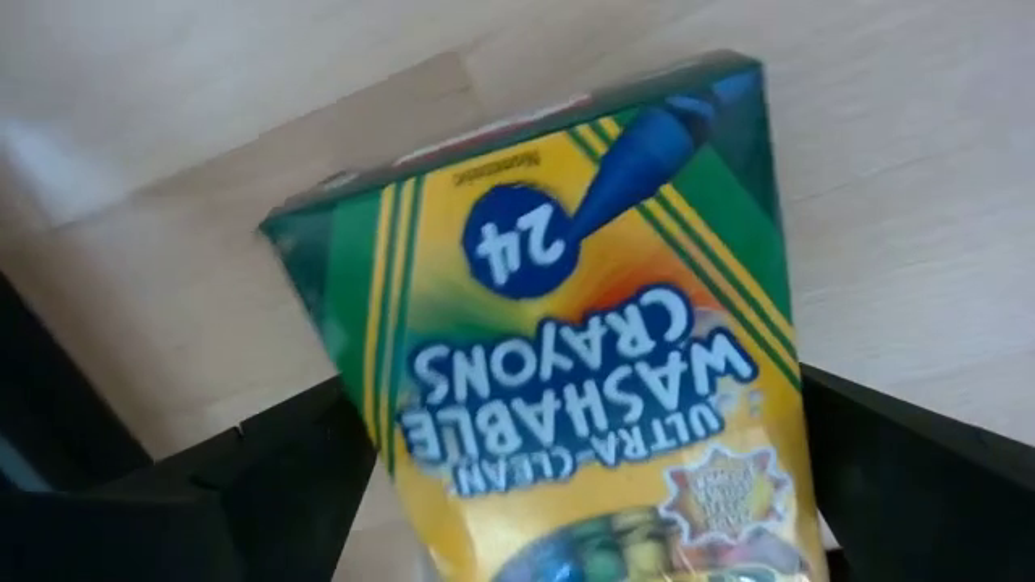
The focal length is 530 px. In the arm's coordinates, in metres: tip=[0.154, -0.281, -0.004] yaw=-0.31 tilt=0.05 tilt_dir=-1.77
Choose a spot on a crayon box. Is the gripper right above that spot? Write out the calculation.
Crayon box: at (565, 324)
Where the gripper would land: (570, 388)
Offset right in the image ≈ -0.003 m
Offset up in the image ≈ 0.026 m
Image right, in the arm's axes = (cos(yaw), sin(yaw)) = (cos(-0.31), sin(-0.31)) = (0.952, -0.305)
Image up, in the arm's axes = (-sin(yaw), cos(yaw)) = (0.305, 0.952)
Move = offset right × image right + offset up × image up = -0.003 × (0.952, -0.305) + 0.026 × (0.305, 0.952) = (0.005, 0.026) m
New position = tip + move = (0.154, -0.281) + (0.005, 0.026) = (0.159, -0.255) m
Length of the move = √(0.005² + 0.026²) = 0.026 m
Lined up (within 0.02 m)? 0.026 ≥ 0.02, so no
